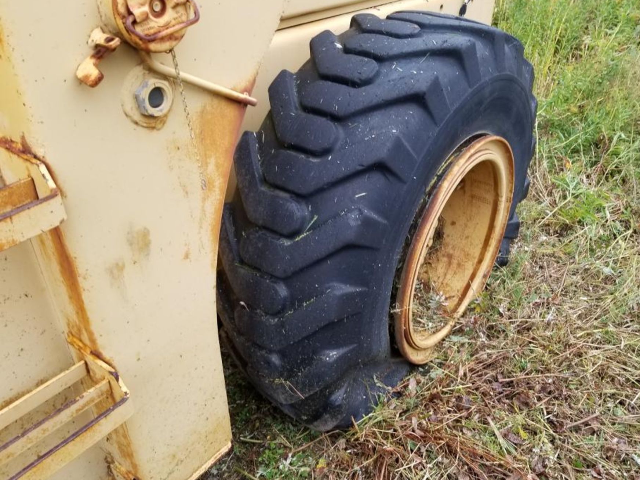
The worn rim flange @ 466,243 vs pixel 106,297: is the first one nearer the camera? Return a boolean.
false
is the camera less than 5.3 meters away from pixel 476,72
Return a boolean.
true
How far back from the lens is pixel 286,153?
about 192.9 centimeters
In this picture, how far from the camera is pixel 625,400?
about 264.7 centimeters
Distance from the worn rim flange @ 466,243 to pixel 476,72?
about 79.4 centimeters
